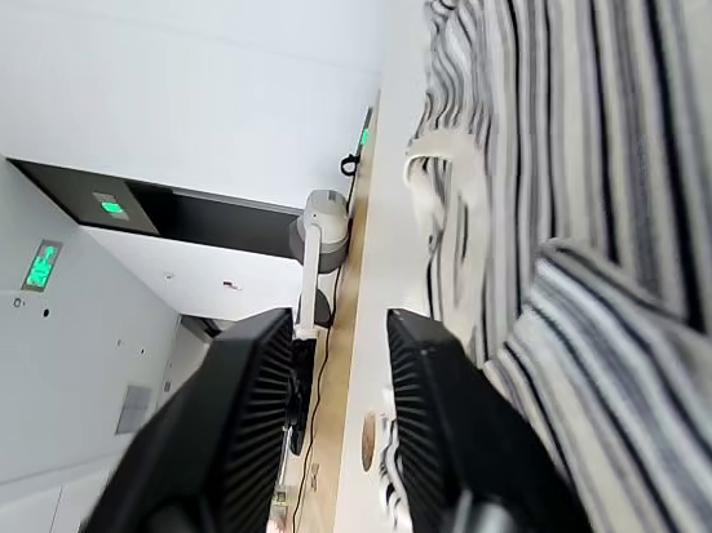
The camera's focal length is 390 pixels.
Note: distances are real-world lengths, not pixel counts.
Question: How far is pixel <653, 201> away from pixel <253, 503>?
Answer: Around 114mm.

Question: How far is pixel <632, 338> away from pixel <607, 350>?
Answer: Around 6mm.

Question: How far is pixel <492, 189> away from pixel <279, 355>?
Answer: Around 120mm.

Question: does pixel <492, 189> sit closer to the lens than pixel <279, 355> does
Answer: Nope.

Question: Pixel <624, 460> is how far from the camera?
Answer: Around 77mm.

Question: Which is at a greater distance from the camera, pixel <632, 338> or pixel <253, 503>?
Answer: Pixel <632, 338>.

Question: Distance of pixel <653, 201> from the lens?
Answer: Around 101mm.

